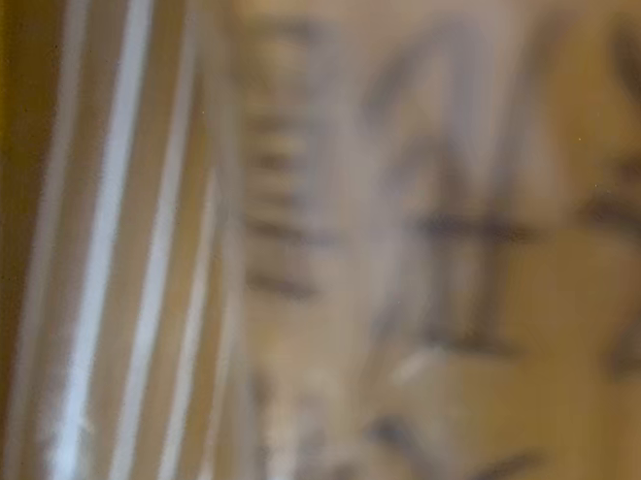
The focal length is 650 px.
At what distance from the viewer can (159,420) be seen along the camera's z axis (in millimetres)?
80

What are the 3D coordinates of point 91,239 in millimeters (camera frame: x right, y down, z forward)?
(-22, 1, 74)

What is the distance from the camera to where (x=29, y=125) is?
0.237 feet

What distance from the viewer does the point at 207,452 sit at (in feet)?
0.278

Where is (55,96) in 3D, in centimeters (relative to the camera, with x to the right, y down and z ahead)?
(-2.4, -1.2, 7.3)

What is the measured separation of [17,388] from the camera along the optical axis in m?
0.072

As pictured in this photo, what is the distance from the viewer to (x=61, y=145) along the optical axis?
2.87 inches

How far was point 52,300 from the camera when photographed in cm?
7.2

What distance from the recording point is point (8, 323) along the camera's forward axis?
0.235 feet

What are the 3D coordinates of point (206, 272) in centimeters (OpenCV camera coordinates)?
(-1.3, 0.4, 8.1)

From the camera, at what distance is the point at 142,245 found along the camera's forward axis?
7.7 centimetres

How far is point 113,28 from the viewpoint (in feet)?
0.243
